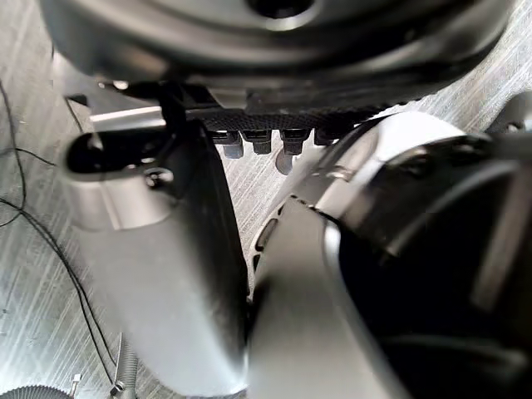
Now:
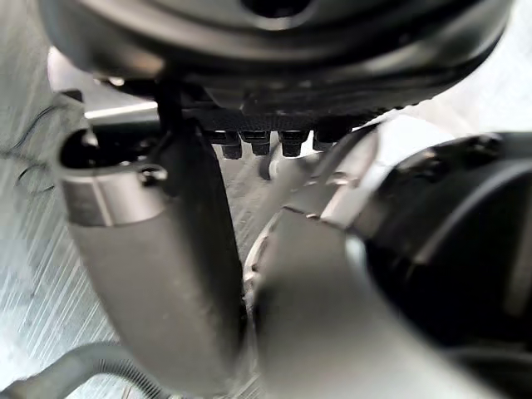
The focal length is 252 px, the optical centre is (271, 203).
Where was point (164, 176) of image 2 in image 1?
moved
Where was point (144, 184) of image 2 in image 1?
moved
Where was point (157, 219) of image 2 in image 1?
moved
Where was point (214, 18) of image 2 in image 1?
moved
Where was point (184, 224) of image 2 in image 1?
on the gripper
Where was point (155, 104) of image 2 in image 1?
moved
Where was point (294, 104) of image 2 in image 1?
on the gripper
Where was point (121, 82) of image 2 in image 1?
moved
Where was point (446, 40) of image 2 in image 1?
on the gripper
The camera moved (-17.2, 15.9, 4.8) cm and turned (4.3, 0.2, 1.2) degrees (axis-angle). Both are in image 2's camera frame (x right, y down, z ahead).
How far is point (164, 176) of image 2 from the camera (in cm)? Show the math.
Match in image 1: it moved, so can't triangulate
Depth ~ 4.5 cm
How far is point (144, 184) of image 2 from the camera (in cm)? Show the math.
Match in image 1: it moved, so can't triangulate
Depth ~ 4.3 cm
